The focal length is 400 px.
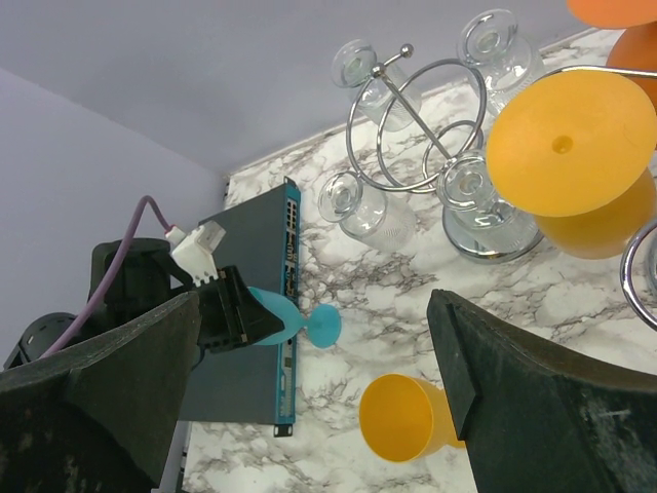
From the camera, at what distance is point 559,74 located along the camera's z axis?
204 mm

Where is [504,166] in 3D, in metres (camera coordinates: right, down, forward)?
(0.093, -0.045, 0.216)

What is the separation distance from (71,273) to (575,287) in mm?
826

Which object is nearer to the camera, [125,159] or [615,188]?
[615,188]

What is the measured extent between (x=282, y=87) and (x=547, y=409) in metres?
0.751

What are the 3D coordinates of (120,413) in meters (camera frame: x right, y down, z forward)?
(-0.050, 0.039, 0.094)

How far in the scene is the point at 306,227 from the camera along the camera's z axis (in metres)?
0.793

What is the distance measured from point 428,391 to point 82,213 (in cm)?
73.3

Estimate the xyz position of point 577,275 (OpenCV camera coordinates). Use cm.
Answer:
(29.5, 3.2, 47.8)

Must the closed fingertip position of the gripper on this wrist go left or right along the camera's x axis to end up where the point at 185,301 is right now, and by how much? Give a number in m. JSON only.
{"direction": "left", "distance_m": 0.044}

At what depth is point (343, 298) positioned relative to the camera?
68.7cm

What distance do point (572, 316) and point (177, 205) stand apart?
2.716 feet

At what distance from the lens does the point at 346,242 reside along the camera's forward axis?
2.355 ft

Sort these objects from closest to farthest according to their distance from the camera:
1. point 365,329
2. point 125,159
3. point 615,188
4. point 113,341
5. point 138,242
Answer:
point 113,341 → point 615,188 → point 138,242 → point 365,329 → point 125,159

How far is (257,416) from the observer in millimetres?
674

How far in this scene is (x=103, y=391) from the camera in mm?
87

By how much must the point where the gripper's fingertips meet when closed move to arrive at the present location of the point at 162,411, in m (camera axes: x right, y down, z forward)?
(-0.043, 0.027, -0.033)

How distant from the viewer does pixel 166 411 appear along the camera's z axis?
0.390ft

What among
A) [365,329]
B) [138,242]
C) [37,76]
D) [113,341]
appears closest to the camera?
[113,341]

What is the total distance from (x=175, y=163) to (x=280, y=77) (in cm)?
39.2

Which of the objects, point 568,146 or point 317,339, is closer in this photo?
point 568,146

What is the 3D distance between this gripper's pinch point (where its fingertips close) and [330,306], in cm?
55.4

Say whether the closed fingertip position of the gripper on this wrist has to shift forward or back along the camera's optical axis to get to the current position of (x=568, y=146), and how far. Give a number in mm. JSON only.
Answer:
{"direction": "forward", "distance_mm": 54}

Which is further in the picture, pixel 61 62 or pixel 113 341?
pixel 61 62

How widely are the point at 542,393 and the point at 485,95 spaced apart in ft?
1.112

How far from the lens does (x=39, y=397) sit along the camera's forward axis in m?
0.068

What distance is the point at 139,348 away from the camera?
103 millimetres
